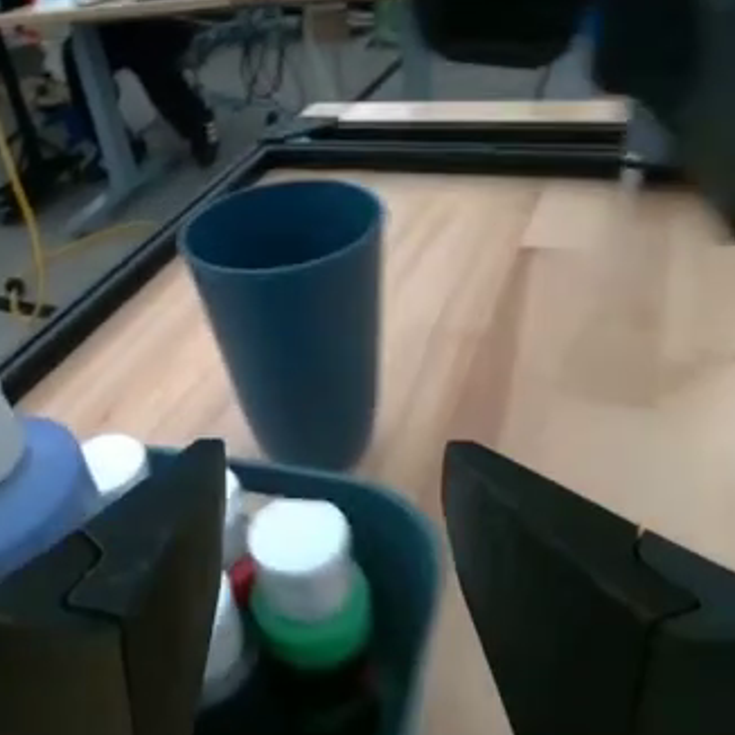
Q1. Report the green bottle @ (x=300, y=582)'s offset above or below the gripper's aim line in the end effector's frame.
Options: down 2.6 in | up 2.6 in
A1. down 2.6 in

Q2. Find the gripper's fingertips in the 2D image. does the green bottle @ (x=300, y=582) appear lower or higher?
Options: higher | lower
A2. lower

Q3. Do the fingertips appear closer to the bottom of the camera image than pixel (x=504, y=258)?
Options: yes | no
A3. yes

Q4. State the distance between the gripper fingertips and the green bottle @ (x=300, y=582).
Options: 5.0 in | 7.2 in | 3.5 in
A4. 3.5 in

